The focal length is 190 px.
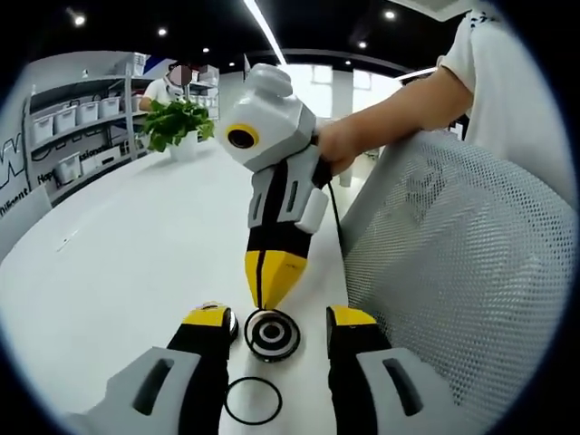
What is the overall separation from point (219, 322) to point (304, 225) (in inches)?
3.33

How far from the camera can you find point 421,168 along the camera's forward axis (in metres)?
0.180

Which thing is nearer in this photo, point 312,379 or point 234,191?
point 312,379

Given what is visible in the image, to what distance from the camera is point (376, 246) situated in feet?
0.710

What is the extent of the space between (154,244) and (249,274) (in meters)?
0.207

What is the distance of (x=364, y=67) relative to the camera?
11.957 ft

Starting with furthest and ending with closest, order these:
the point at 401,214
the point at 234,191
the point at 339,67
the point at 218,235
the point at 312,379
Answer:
the point at 339,67, the point at 234,191, the point at 218,235, the point at 401,214, the point at 312,379

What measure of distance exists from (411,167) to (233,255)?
25.7cm

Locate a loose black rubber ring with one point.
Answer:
(252, 399)

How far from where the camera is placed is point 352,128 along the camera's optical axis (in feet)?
0.635

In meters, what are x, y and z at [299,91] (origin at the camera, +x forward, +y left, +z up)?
(4.375, -0.356, 3.555)

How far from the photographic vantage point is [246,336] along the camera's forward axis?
0.444ft

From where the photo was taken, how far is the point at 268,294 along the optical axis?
133 millimetres

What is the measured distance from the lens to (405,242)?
0.573 ft

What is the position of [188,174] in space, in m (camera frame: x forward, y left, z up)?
(0.568, 0.328, 0.155)

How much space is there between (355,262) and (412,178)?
13.3 cm

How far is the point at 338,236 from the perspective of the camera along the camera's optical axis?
0.290 meters

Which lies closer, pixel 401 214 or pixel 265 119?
pixel 265 119
